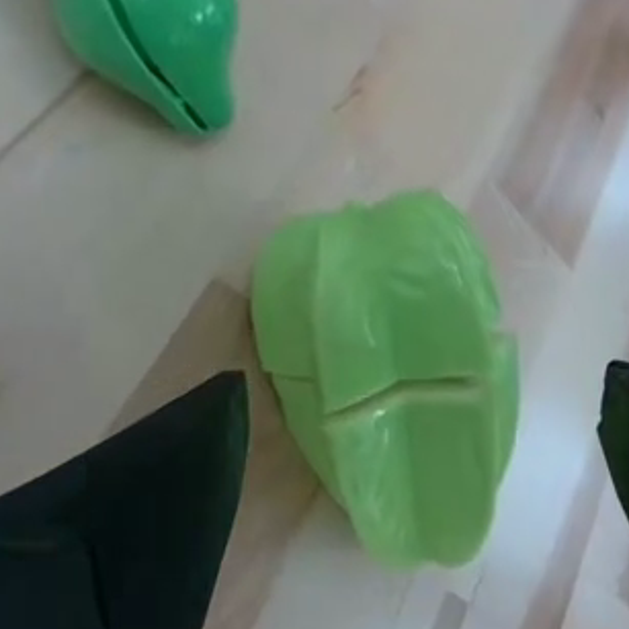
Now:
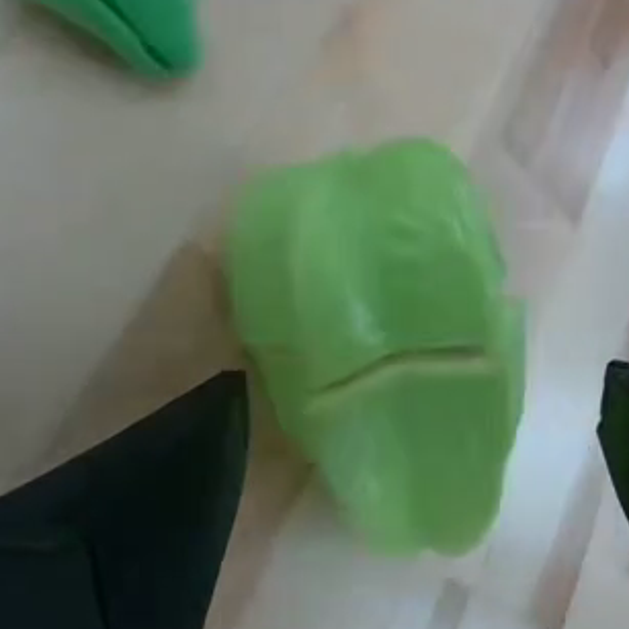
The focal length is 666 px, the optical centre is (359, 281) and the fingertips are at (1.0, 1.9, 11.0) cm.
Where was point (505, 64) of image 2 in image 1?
[504, 117]
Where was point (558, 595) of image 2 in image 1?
[551, 611]
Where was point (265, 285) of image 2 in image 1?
[284, 320]
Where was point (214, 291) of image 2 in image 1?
[240, 325]
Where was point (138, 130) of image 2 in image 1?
[177, 182]
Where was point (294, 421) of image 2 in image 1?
[308, 441]
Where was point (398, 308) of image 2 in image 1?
[404, 342]
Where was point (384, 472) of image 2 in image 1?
[387, 489]
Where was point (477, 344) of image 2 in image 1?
[474, 375]
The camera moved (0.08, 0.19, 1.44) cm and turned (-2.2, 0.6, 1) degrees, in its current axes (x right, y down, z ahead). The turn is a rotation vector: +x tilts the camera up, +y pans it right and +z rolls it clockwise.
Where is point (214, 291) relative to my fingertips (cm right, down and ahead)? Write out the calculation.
In image 1: (240, 325)
Lens distortion: small
With the camera's turn undone = (240, 325) rotated by (2.2, -0.6, -1) degrees = (234, 302)
Disparity in x = 234 - 214 = 20 px
Pixels from centre = 234 - 359 = -125 px
Depth = (focal length * move right - pixels from centre * move ahead) / disparity = (666 * 0.08 - (-125) * 1.44) / 20 = (53.28 - (-180)) / 20 = 233.28 / 20 = 11.7 cm
Right of the camera = (x - centre x) * depth / focal length = (214 - 359) * 11.7 / 666 = -2.5 cm
Down from the camera = (y - centre y) * depth / focal length = (291 - 281) * 11.7 / 666 = 0.2 cm
Offset = (right, down, depth) - fingertips = (-2.5, 0.2, 11.7) - (1.0, 1.9, 11.0) = (-3.5, -1.7, 0.7) cm
Between the fingers? maybe
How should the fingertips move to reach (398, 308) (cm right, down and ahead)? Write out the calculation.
In image 1: (404, 342)
Lens distortion: small
With the camera's turn undone = (404, 342) rotated by (2.2, -0.6, -1) degrees = (398, 316)
Disparity in y = 316 - 308 = 8 px, too small to triangulate
Estimated depth ~ 9.9 cm
Right of the camera = (x - centre x) * depth / focal length = (398 - 359) * 9.9 / 666 = 0.6 cm
Down from the camera = (y - centre y) * depth / focal length = (308 - 281) * 9.9 / 666 = 0.4 cm
Offset = (right, down, depth) - fingertips = (0.6, 0.4, 9.9) - (1.0, 1.9, 11.0) = (-0.4, -1.5, -1.1) cm
Between the fingers? maybe
